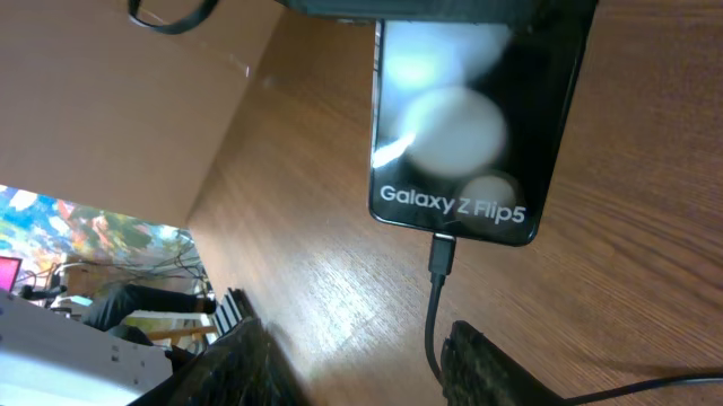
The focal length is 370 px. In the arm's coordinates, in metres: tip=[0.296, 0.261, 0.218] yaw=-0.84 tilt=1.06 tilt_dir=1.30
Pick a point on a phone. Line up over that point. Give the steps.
Phone: at (476, 79)
Spot straight below the gripper: (593, 347)
Error right in the picture ≈ 0.028 m, ignoring height (the point only appears left of the landing spot because of the viewpoint)
Error up in the picture ≈ 0.087 m
Picture right, in the arm's axes = (cos(yaw), sin(yaw)) = (cos(-0.84), sin(-0.84)) = (0.667, -0.745)
Picture up, in the arm's axes = (-sin(yaw), cos(yaw)) = (0.745, 0.667)
Move = error right * picture right + error up * picture up = 0.028 * (0.667, -0.745) + 0.087 * (0.745, 0.667) = (0.083, 0.037) m
Target = tip + move = (0.296, 0.261) + (0.083, 0.037) = (0.379, 0.298) m
Distance to move = sqrt(0.083^2 + 0.037^2) = 0.091 m
Lined up to begin with (within 0.02 m)? 0.091 >= 0.02, so no
